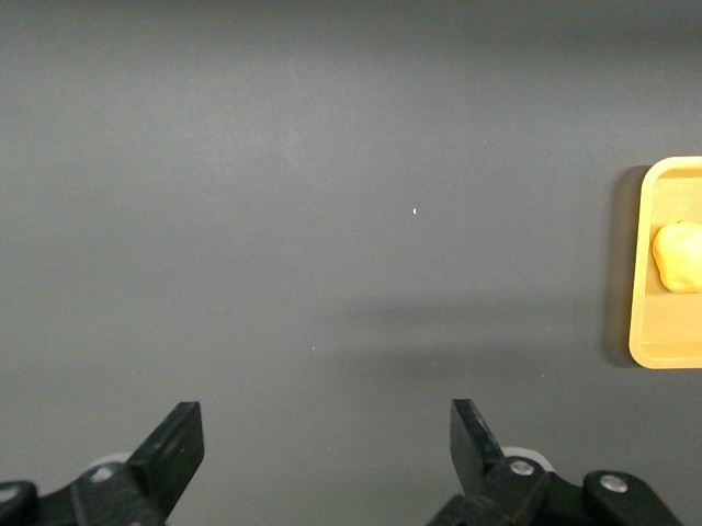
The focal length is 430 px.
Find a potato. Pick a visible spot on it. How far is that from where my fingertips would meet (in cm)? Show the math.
Where the fingertips would meet: pixel (327, 428), depth ≈ 16.4 cm
Potato: pixel (680, 255), depth ≈ 50.1 cm
Ahead = object depth - fingertip depth = 50.1 - 16.4 = 33.7 cm
Right of the fingertips ≈ 39.9 cm
Down from the fingertips ≈ -7.6 cm
Distance = √(ahead² + right² + down²) = √(33.7² + 39.9² + (-7.6)²) = 52.8 cm
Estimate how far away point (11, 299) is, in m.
0.55
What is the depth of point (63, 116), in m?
0.51
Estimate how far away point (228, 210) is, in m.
0.53
